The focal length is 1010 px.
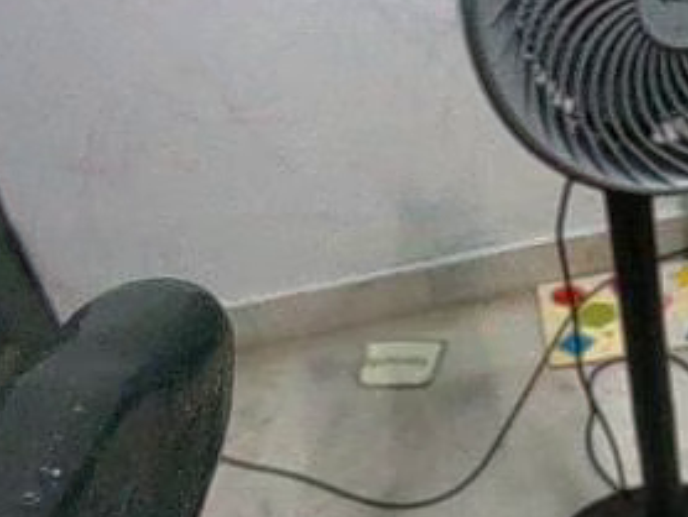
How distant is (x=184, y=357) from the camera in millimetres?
86

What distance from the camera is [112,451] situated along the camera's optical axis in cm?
7.1

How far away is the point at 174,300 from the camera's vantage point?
93mm

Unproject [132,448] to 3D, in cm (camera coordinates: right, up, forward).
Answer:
(-1.5, -1.4, 7.5)

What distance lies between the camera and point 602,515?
1.056 m

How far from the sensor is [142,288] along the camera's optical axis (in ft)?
0.310

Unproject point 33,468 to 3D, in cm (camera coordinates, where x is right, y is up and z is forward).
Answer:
(-2.0, -1.4, 6.7)

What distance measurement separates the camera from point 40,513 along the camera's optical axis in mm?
64

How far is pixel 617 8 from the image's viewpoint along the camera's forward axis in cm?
59.5

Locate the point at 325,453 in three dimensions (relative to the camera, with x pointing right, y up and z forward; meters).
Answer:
(-0.022, -0.248, 1.279)

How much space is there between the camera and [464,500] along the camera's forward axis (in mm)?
1156

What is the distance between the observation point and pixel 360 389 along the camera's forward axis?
1369 millimetres

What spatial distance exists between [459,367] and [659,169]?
2.479 feet
